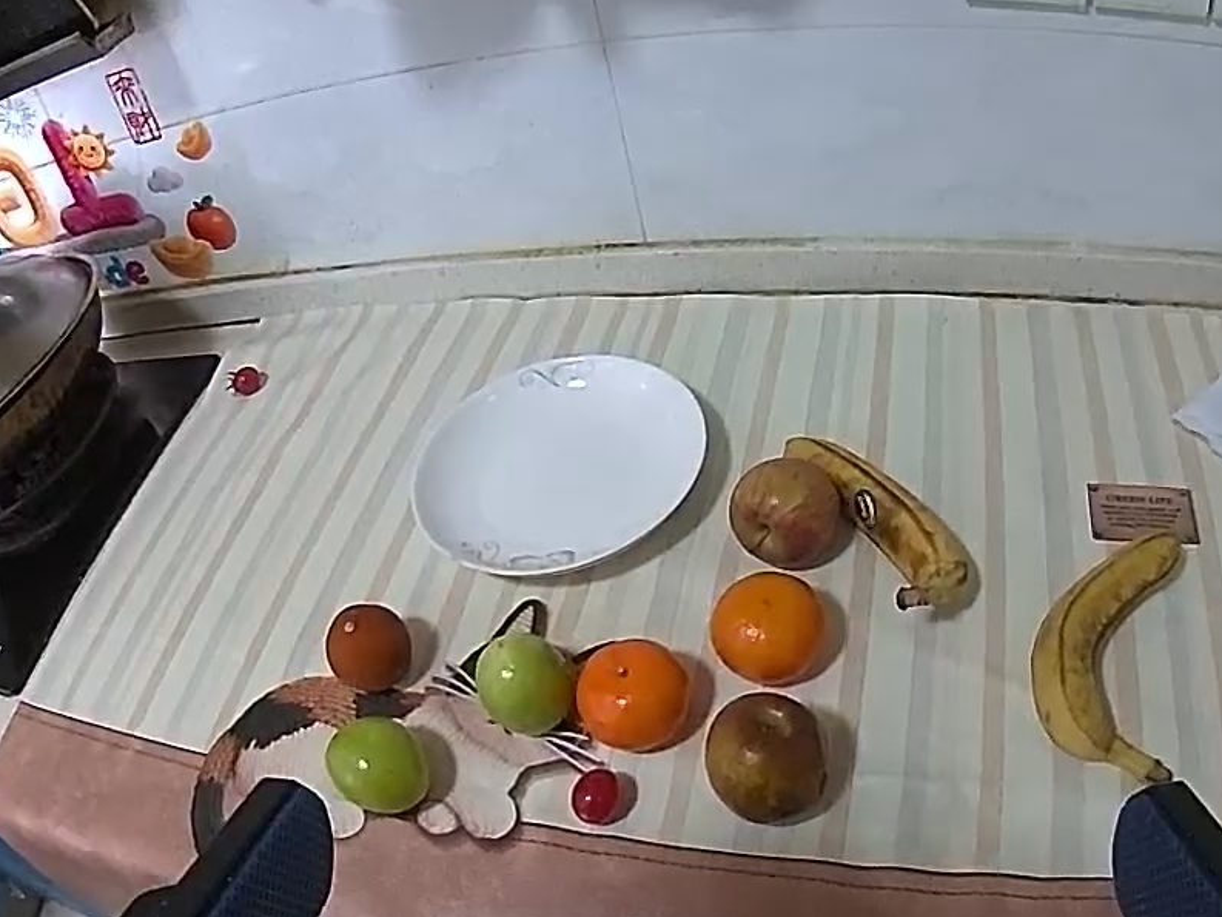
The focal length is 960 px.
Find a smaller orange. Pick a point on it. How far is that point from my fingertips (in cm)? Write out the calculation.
Where the fingertips would meet: at (725, 779), depth ~ 12.9 cm
Smaller orange: at (635, 691), depth ~ 49.9 cm
Forward = object depth - fingertip depth = 49.9 - 12.9 = 37.0 cm
Right of the fingertips ~ -4.4 cm
Down from the fingertips ~ 5.6 cm
Total distance = sqrt(forward**2 + right**2 + down**2) = sqrt(37.0**2 + (-4.4)**2 + 5.6**2) = 37.7 cm
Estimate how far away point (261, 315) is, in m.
0.885
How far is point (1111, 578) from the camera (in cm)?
51.9
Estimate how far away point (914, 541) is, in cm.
55.2
